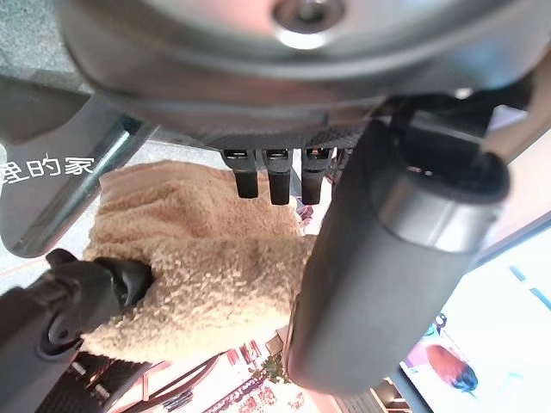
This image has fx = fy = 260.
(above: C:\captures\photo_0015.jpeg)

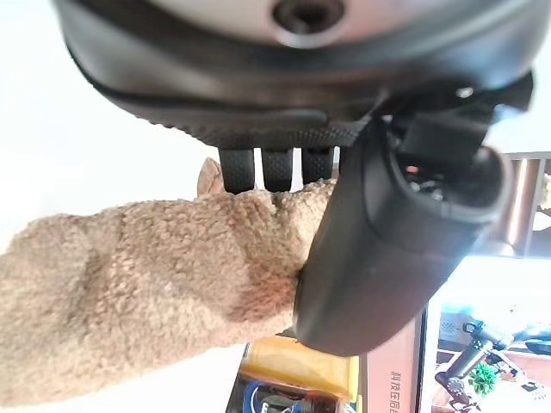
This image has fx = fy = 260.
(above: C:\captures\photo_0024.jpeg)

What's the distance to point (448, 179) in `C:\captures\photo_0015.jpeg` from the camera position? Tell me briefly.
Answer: It's 5.1 cm away.
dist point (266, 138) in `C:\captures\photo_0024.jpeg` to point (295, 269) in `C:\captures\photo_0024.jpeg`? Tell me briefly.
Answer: Roughly 5.3 cm in a straight line.
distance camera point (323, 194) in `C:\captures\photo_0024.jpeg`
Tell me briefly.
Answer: It's about 10.7 cm away.
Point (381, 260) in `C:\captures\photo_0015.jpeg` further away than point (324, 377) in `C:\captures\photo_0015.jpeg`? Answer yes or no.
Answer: no
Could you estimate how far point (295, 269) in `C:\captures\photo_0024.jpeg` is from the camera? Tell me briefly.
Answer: Point (295, 269) in `C:\captures\photo_0024.jpeg` sits about 10.5 cm away.
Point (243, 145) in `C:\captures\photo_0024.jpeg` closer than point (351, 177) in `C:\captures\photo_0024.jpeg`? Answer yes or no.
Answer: no
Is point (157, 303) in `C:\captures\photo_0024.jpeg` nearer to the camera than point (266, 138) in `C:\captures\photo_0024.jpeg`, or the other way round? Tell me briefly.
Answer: Point (266, 138) in `C:\captures\photo_0024.jpeg` is closer.
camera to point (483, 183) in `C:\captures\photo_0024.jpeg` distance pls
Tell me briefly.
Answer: I'd estimate 5.7 cm.
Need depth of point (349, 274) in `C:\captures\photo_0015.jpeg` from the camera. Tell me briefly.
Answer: Roughly 6.6 cm.
